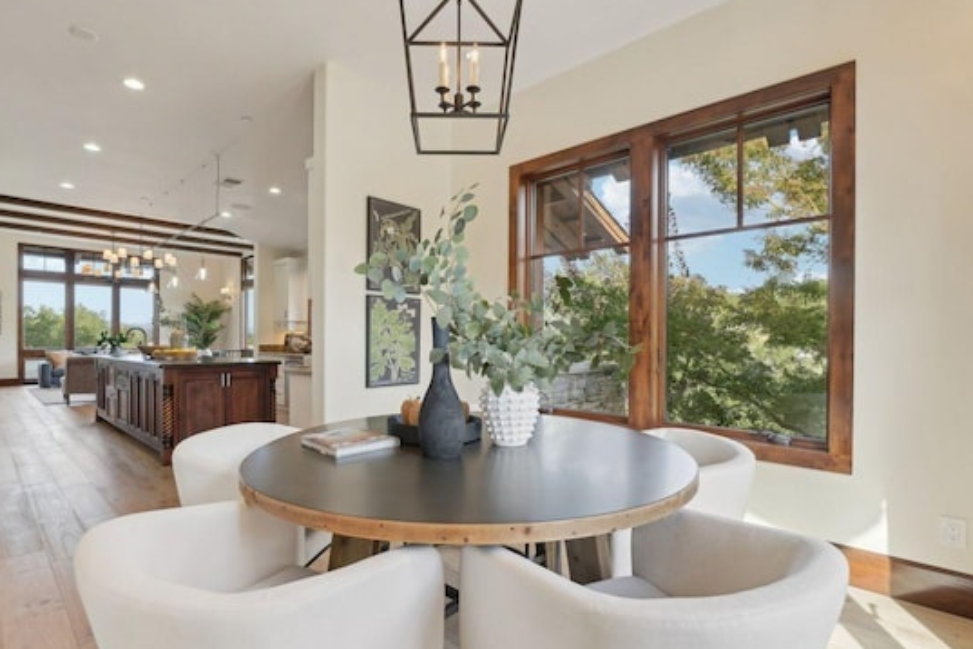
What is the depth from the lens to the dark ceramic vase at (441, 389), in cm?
142.9
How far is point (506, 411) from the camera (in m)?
1.580
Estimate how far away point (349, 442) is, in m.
1.529
